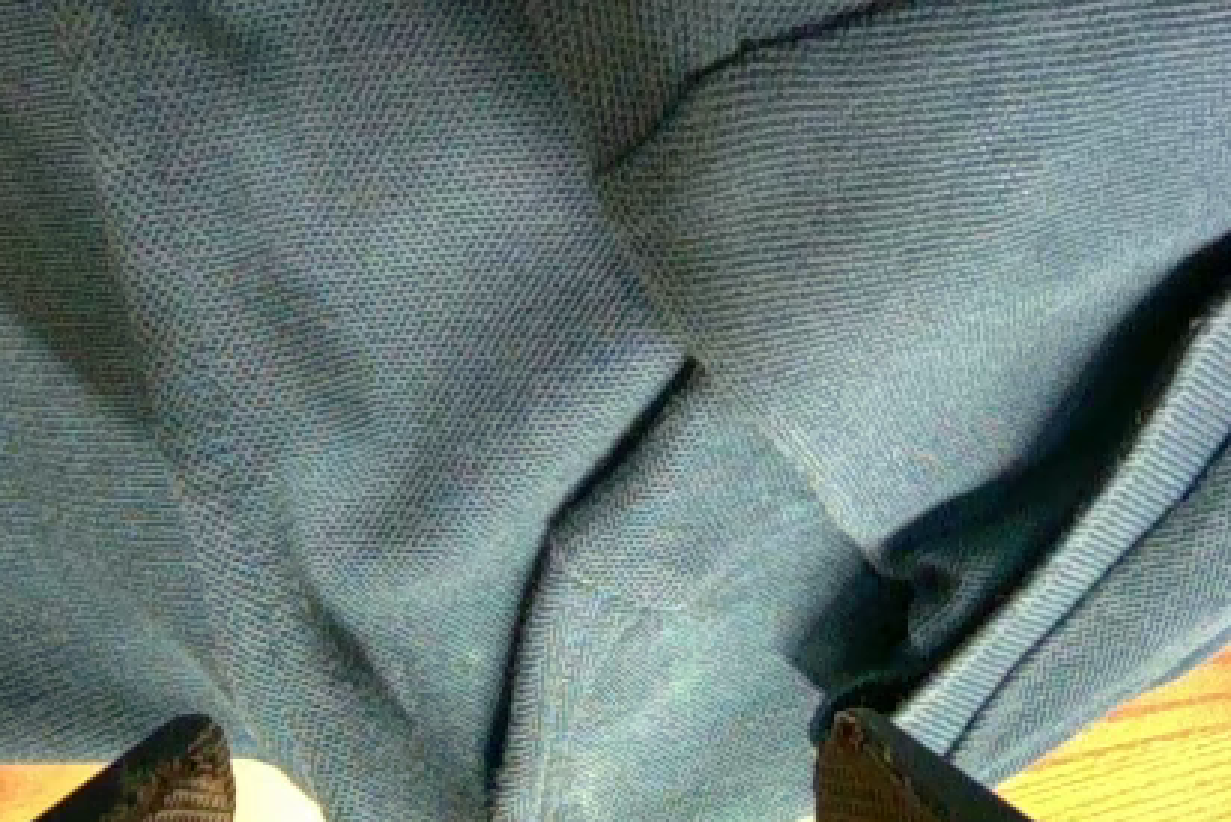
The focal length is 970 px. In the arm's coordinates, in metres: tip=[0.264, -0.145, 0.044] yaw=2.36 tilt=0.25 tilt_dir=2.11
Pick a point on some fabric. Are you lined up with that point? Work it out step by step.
Fabric: pixel (503, 330)
Going straight down, the gripper lands at: (440, 501)
Gap right in the picture ≈ 0.009 m
Gap up in the picture ≈ 0.023 m
Picture right, in the arm's axes = (cos(yaw), sin(yaw)) = (cos(2.36), sin(2.36)) = (-0.710, 0.704)
Picture up, in the arm's axes = (-sin(yaw), cos(yaw)) = (-0.704, -0.710)
Move = gap right · picture right + gap up · picture up = 0.009 · (-0.710, 0.704) + 0.023 · (-0.704, -0.710) = (-0.023, -0.010) m
Goal = tip + move = (0.264, -0.145) + (-0.023, -0.010) = (0.241, -0.155) m
Length of the move = √((-0.023)² + (-0.010)²) = 0.025 m
Lined up (within 0.02 m)? 0.025 ≥ 0.02, so no
